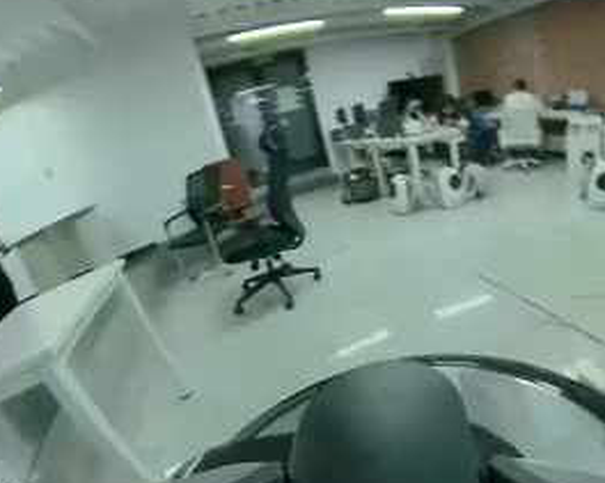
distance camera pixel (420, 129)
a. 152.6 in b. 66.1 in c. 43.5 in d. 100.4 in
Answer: a
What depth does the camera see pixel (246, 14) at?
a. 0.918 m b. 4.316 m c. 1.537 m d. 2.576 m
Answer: b
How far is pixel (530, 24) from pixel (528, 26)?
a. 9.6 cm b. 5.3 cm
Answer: b
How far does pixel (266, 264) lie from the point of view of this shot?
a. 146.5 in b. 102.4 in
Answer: b
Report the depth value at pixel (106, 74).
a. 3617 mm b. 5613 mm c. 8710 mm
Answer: a
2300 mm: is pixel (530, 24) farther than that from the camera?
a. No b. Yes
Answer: b
